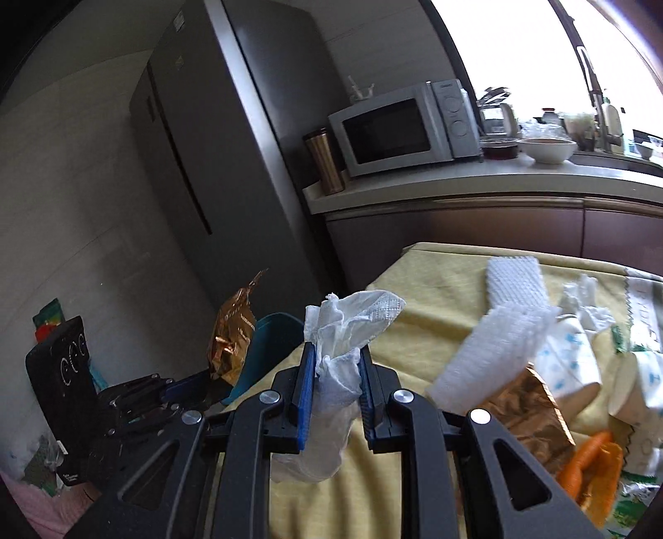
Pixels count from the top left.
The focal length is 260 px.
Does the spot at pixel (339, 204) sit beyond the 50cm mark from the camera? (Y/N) Y
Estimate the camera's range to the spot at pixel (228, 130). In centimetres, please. Around 61.8cm.
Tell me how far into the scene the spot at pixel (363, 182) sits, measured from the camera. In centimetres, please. 73.6cm.
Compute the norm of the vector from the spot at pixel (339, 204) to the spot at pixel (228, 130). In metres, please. Looks like 0.422m.
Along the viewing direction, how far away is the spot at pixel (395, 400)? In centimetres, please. 7.4cm from the camera.
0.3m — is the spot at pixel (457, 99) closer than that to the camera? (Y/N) N
